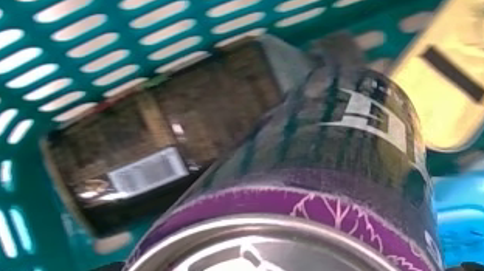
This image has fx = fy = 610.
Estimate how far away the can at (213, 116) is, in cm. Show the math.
Real size ≈ 13.4 cm
Edges: (59, 194), (309, 69)
Size in pixels = √((309 - 59)² + (194 - 69)²) = 280 px
Distance = focal length × real size / size in pixels = 610 × 13.4 / 280 = 29.2 cm
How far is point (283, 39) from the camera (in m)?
0.329
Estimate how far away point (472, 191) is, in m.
0.304
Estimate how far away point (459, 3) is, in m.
0.321
